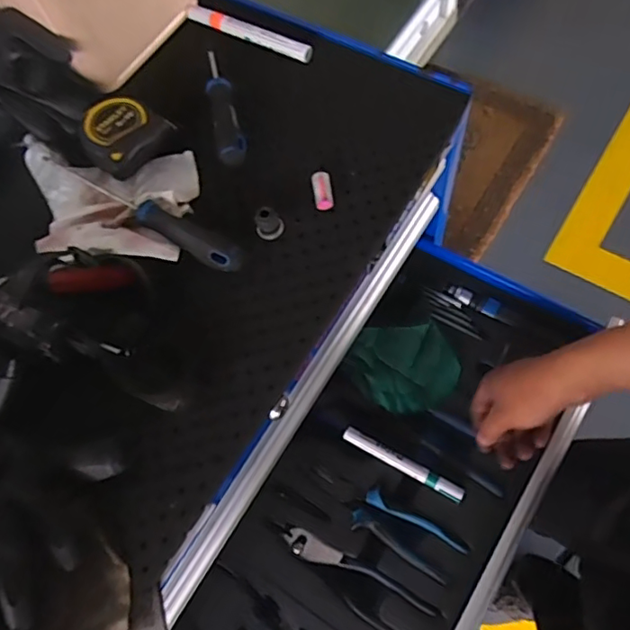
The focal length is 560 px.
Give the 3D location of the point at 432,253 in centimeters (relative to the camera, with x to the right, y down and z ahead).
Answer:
(15.0, -7.9, 72.1)

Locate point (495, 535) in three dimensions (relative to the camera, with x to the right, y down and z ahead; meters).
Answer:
(0.190, 0.231, 0.592)

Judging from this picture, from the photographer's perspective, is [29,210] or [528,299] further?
[528,299]

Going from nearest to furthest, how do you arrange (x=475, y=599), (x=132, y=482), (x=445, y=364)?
1. (x=132, y=482)
2. (x=475, y=599)
3. (x=445, y=364)

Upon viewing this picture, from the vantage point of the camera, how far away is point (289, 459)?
0.643 meters

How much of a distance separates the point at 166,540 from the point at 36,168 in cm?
35.2

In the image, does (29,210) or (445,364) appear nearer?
(29,210)

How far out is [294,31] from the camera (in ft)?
1.830

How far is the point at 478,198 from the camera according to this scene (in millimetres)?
1490

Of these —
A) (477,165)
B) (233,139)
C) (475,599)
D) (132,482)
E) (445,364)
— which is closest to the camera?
(132,482)

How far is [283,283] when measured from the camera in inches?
18.70

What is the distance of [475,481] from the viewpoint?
0.617 metres

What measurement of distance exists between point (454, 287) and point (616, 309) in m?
0.879

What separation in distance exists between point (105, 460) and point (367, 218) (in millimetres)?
282

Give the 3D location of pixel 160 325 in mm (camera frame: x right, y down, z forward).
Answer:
(-127, 9, 464)

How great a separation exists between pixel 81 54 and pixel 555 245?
1.239 meters

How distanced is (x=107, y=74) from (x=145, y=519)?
0.414m

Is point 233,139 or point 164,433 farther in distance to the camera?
point 233,139

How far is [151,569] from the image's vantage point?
1.315ft

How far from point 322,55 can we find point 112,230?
0.271 m

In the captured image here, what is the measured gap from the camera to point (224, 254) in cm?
46.1

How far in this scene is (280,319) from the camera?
1.523ft

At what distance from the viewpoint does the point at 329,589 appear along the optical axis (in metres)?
0.598
